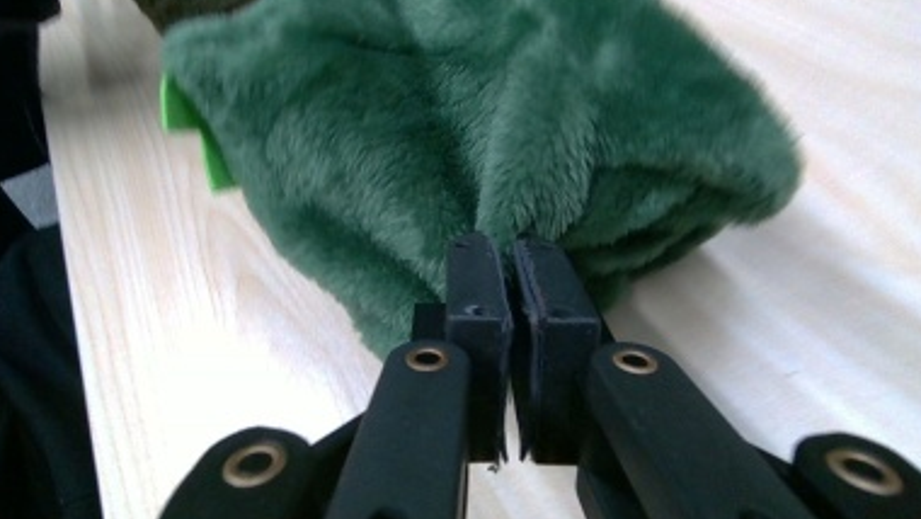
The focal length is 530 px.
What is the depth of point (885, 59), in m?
0.190
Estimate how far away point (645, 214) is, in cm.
11.2
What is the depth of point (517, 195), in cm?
9.8
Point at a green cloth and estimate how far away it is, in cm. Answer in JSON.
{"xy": [461, 90], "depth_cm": 11.4}
